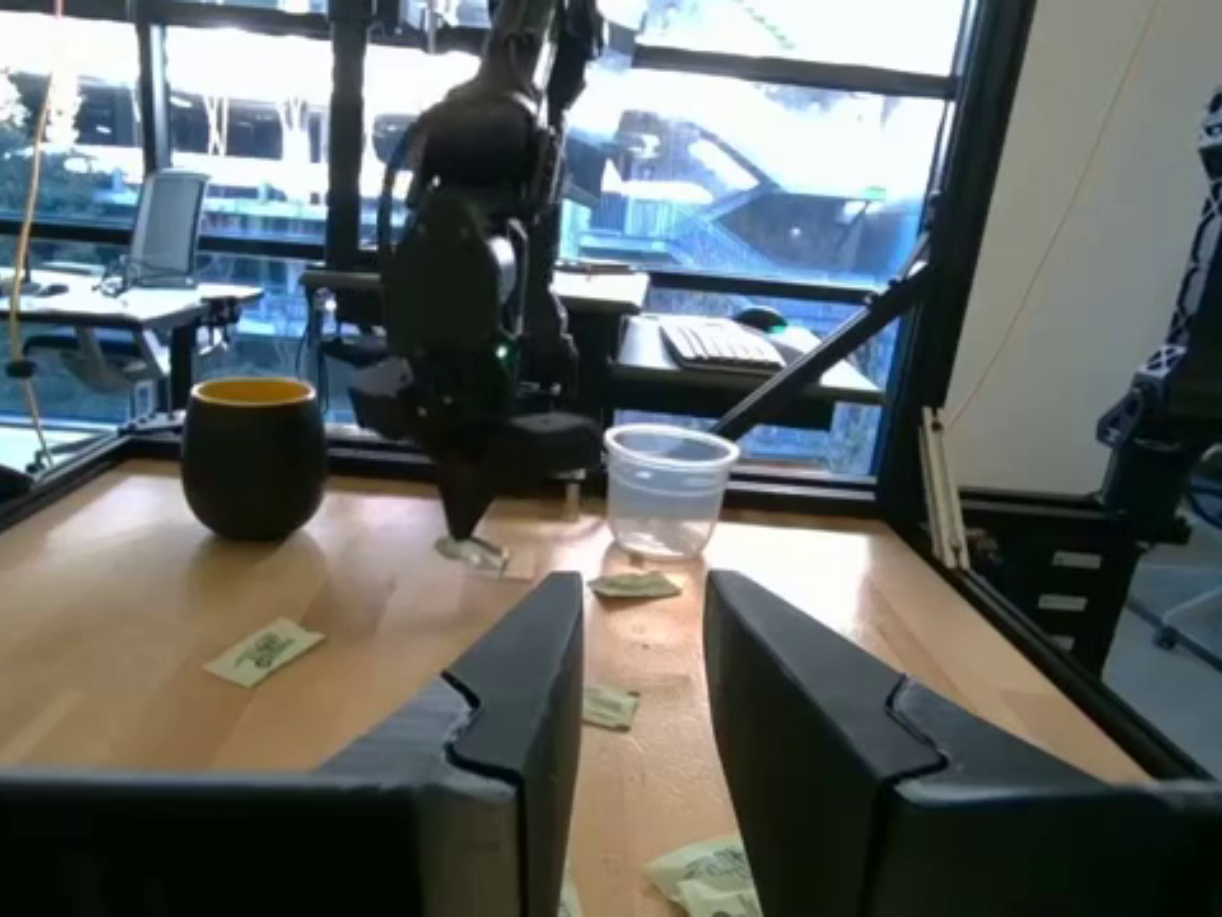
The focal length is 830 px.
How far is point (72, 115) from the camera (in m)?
3.104
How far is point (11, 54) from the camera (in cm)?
299.8
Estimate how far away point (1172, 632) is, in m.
2.565
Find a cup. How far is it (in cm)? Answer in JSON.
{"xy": [253, 424], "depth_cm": 57.0}
